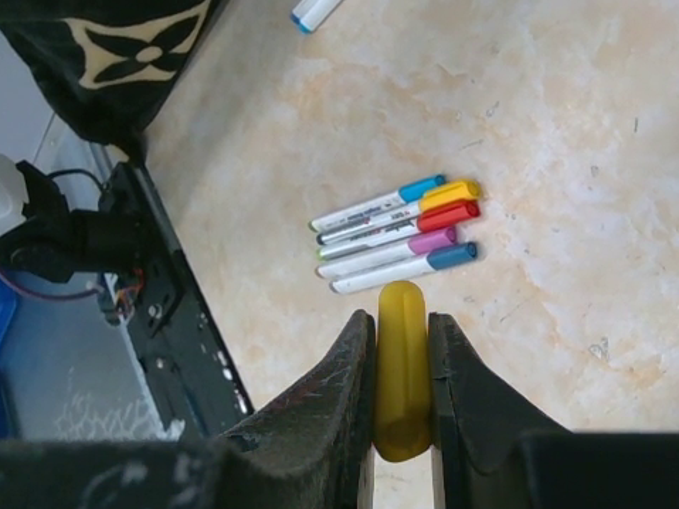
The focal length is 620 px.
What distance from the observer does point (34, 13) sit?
52.6cm

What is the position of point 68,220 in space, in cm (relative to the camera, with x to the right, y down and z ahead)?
(-24.3, -3.1, 59.5)

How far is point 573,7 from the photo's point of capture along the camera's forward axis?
0.325 metres

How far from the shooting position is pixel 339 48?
0.466m

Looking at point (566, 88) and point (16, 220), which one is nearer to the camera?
point (566, 88)

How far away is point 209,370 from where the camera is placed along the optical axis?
0.565 metres

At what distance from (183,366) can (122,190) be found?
0.212 meters

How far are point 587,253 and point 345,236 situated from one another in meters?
0.179

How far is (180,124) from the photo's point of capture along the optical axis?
63.3cm

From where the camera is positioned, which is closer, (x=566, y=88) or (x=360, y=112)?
(x=566, y=88)

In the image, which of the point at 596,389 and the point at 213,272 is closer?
the point at 596,389

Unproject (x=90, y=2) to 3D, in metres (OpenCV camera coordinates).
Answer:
(-0.199, -0.204, 0.520)

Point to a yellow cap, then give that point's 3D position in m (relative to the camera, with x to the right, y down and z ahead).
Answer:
(404, 392), at (0.013, 0.026, 0.118)

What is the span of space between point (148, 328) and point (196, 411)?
0.110 metres

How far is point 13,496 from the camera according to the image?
3.5 centimetres

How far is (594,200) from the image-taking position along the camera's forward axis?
0.310 m

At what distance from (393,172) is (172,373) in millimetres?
314

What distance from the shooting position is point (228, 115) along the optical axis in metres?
0.571
